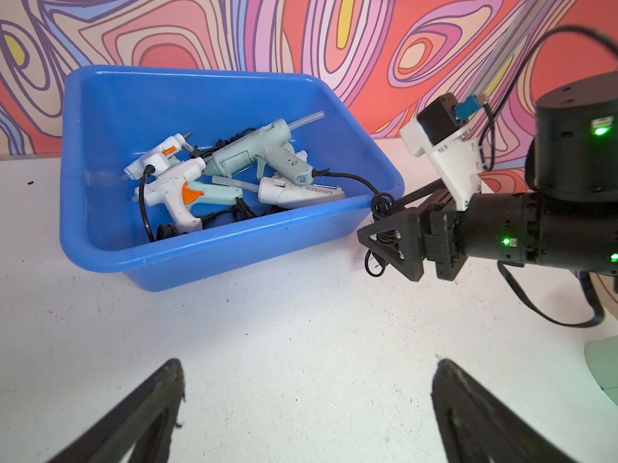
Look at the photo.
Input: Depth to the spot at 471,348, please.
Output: 39.5 centimetres
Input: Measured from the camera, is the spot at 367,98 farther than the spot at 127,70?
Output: yes
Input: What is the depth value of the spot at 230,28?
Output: 40.5 centimetres
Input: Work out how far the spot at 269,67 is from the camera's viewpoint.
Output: 47.1 centimetres
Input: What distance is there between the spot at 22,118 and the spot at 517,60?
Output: 99.3 centimetres
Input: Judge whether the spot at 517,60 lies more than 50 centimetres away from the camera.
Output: yes
